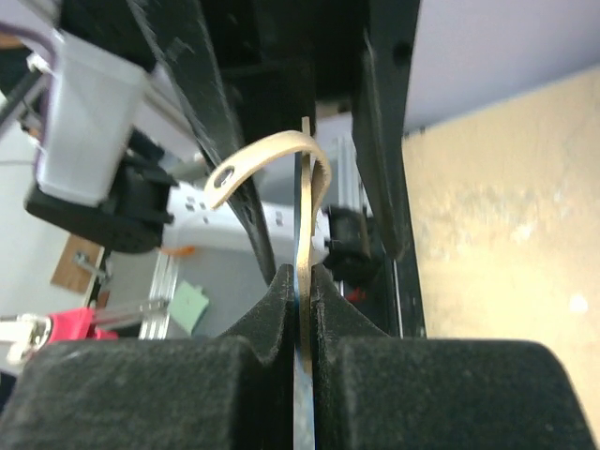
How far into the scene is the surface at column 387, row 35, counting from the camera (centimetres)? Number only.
13.1
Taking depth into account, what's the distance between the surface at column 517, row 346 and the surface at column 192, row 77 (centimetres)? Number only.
12.9
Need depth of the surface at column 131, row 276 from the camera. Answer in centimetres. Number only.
245.9
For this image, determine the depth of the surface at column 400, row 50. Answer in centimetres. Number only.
13.5
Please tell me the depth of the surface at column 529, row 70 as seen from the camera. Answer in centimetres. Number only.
56.6
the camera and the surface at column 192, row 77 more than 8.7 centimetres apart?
Yes.
